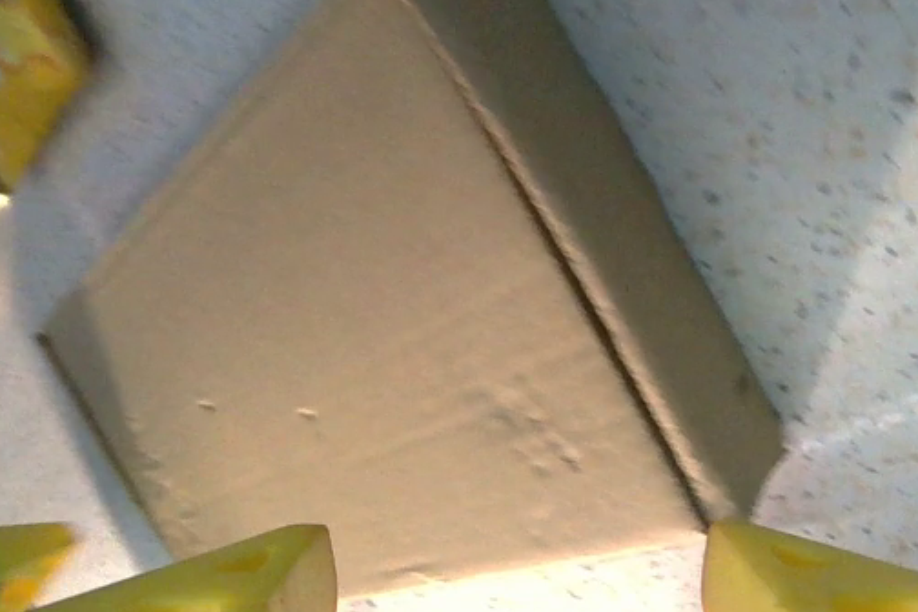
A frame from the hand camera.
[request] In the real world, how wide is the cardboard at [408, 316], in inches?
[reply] 6.1 inches.
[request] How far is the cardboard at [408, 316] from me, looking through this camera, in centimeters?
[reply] 19.3 centimeters.
